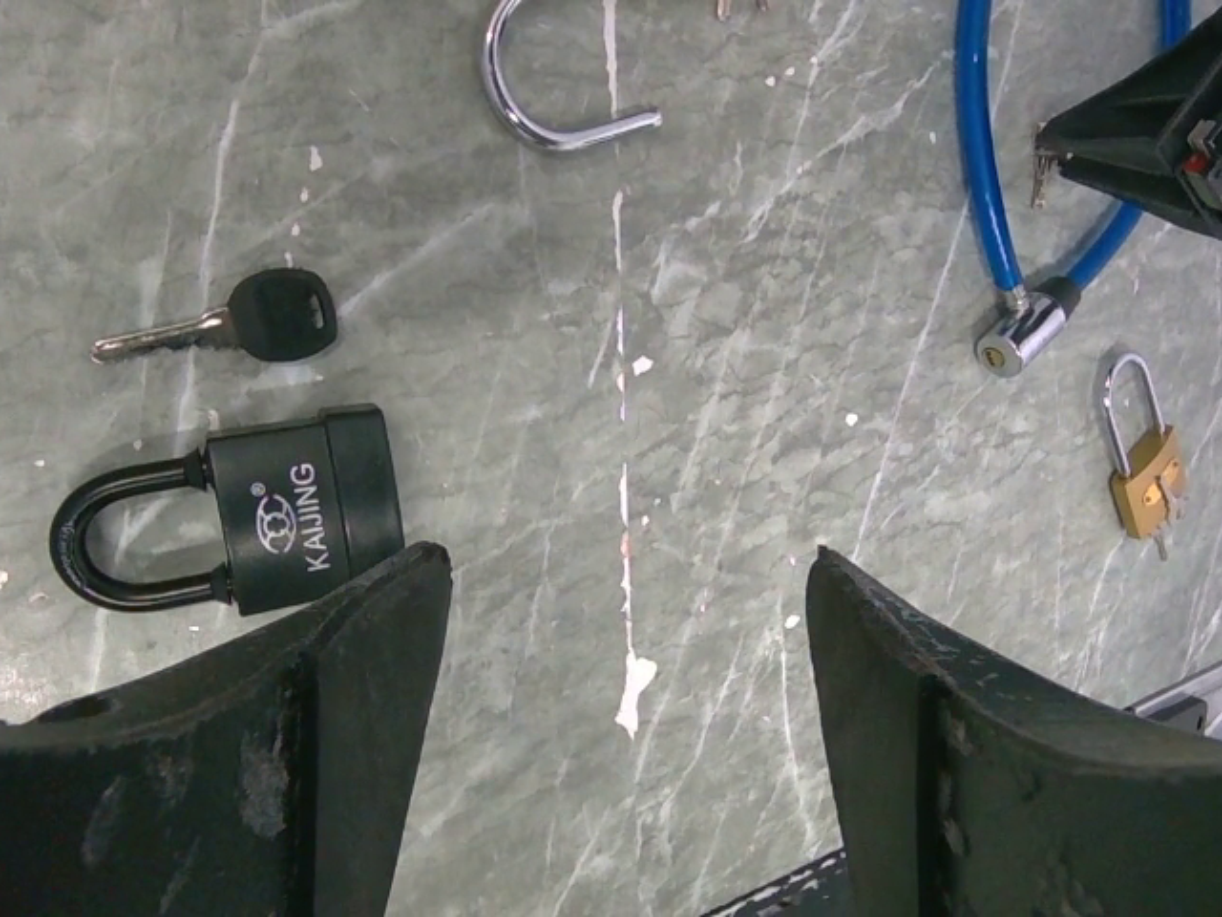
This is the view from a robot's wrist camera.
Suppose a calibration error shifted a marker from the black padlock located at (300, 478) to the brass padlock located at (1148, 478). In which direction is the shift, left or right?

right

Suppose the brass padlock located at (1148, 478) leans over sideways onto the black padlock located at (300, 478). Which side of the brass padlock located at (1148, 478) should be propped, left or right, camera's view?

left

Rejecting the object shown higher in the frame, which of the brass padlock located at (1148, 478) or the key located at (272, 323) would be chosen?

the brass padlock

If the black padlock located at (300, 478) and the brass padlock located at (1148, 478) were towed in a line straight toward the camera, would the black padlock located at (300, 478) be in front?

yes

Which of the key located at (272, 323) or the brass padlock located at (1148, 478) sits with a smaller gap to the image's upper border?

the key

Would a depth camera at this viewpoint give the key located at (272, 323) a lesser depth reading than the brass padlock located at (1148, 478)?

yes

